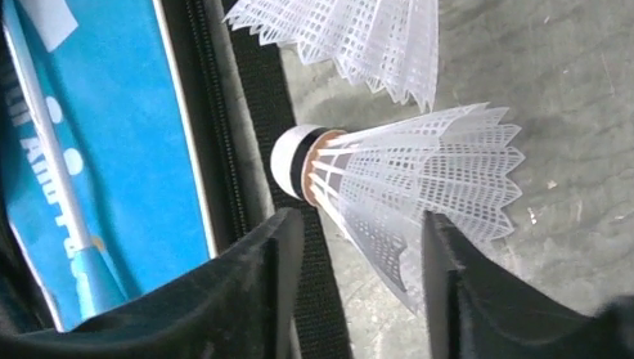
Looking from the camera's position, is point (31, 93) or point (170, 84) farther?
point (31, 93)

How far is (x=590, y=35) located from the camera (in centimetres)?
15.3

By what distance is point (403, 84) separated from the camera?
0.153 metres

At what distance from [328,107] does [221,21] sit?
0.054 metres

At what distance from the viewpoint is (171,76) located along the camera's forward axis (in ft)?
0.711

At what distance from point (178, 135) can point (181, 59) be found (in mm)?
30

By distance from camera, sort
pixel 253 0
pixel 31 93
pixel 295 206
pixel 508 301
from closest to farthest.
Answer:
pixel 508 301 → pixel 253 0 → pixel 295 206 → pixel 31 93

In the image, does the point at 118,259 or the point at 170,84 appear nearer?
the point at 170,84

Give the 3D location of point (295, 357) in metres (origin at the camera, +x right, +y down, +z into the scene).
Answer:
(-0.008, 0.071, 0.231)

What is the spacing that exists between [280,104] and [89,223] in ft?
0.363

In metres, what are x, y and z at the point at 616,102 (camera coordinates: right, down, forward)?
(0.088, -0.023, 0.154)

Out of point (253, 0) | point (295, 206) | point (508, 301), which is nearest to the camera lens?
point (508, 301)

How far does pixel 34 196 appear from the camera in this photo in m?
0.280

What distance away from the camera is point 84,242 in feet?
0.825

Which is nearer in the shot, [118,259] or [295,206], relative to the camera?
[295,206]

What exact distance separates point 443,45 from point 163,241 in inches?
5.49

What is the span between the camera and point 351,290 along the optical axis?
0.711 ft

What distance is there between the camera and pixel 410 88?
15.5 centimetres

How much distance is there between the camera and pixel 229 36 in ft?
0.697

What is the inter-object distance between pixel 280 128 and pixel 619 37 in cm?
12.0

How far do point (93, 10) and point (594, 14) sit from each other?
0.188 meters

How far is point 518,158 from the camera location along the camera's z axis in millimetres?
172

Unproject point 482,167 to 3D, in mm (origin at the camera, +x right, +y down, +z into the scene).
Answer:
(51, -4, 165)
